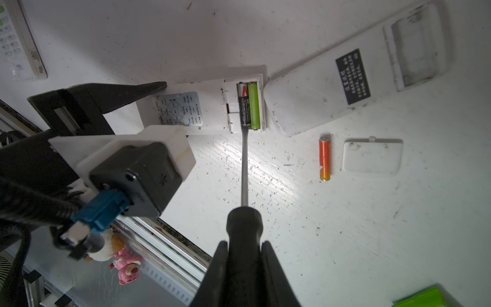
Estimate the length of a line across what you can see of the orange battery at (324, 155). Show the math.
Real size ≈ 4.4 cm
Edges: (324, 136), (324, 180)
Size in pixels = 180 - 136 = 44 px
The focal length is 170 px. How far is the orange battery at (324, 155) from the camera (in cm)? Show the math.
Distance from the camera = focal length · real size / size in pixels = 170 · 4.4 / 44 = 17.0 cm
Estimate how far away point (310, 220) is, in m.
0.213
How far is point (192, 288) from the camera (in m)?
0.328
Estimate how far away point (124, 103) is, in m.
0.152
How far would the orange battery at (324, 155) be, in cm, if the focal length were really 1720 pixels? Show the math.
Distance from the camera = focal length · real size / size in pixels = 1720 · 4.4 / 44 = 172.0 cm
